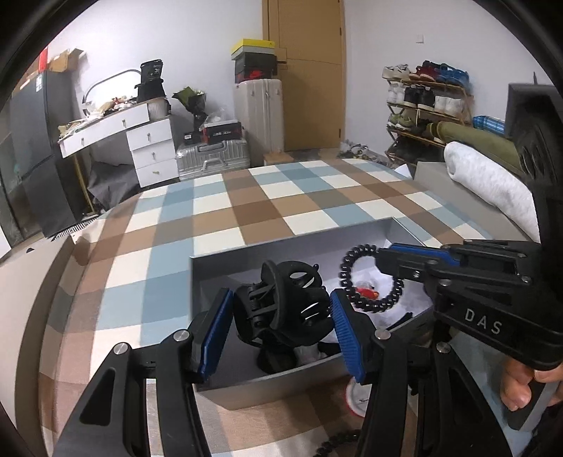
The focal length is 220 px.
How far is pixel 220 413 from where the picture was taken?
110mm

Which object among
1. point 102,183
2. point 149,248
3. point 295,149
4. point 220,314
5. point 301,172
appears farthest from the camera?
point 295,149

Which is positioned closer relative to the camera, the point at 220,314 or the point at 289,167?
the point at 220,314

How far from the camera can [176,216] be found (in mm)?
321

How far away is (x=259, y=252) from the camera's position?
0.16 m

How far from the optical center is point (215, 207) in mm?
339

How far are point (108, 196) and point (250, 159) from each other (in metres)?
1.16

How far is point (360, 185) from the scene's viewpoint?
15.90 inches

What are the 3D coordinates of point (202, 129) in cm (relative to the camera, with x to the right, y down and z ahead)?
(-49.7, -69.9, 117.2)

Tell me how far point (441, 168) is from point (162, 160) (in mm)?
1605

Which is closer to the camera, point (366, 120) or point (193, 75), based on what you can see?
point (193, 75)

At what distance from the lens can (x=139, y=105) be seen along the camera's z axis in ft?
3.30

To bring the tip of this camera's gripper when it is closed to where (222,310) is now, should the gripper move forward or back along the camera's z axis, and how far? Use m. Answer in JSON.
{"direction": "back", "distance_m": 0.035}

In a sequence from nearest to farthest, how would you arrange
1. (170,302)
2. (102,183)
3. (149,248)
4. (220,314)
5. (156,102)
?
(220,314)
(170,302)
(149,248)
(156,102)
(102,183)

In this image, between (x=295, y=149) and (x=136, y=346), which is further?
(x=295, y=149)

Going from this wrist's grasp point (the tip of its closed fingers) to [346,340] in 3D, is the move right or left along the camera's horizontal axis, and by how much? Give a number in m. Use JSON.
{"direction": "right", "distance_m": 0.028}

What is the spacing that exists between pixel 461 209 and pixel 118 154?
2280 millimetres

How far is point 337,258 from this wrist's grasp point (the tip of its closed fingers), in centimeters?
8.2

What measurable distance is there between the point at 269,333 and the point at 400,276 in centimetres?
9.2

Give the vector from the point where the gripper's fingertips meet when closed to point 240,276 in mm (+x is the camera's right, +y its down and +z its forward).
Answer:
(-33, -6, 38)

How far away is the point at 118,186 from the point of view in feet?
4.24

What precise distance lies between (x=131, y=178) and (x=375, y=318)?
5.943ft

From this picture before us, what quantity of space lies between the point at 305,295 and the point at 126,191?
176.6 cm

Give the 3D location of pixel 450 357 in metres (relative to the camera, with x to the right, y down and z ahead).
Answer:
(0.063, 0.043, 0.053)

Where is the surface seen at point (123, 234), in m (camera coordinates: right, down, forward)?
(-0.259, -0.010, 0.286)

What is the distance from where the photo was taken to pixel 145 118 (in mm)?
1076

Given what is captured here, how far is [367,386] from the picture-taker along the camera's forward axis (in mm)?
121
